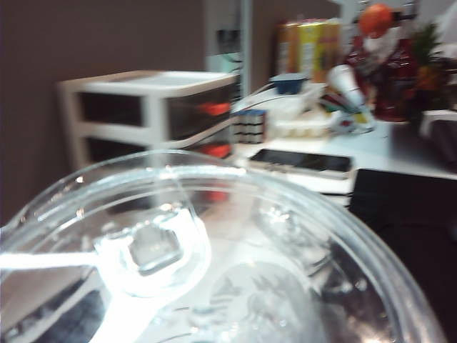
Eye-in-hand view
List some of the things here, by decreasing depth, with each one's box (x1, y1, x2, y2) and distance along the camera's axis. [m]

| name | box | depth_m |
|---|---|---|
| red glass bottle | [343, 0, 369, 96] | 0.866 |
| pineapple | [413, 24, 441, 91] | 0.780 |
| orange fruit | [358, 4, 393, 39] | 0.765 |
| red glass bottle | [375, 14, 418, 121] | 0.755 |
| blue container | [269, 73, 309, 94] | 0.710 |
| rubik's cube | [233, 109, 266, 144] | 0.648 |
| smartphone | [249, 149, 352, 179] | 0.503 |
| black mat | [349, 169, 457, 342] | 0.371 |
| white plastic drawer unit | [59, 71, 236, 169] | 0.350 |

